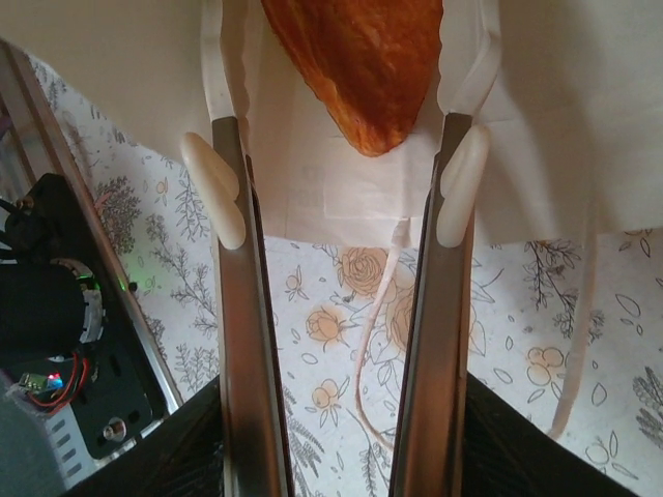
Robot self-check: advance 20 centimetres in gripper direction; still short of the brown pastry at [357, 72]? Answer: No.
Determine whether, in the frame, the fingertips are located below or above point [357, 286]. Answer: Below.
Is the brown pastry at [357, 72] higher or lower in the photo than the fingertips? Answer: Higher.
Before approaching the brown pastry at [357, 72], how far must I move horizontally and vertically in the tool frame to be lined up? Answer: 0.7 centimetres right, then 6.4 centimetres up.
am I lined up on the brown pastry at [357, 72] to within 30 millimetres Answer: No.
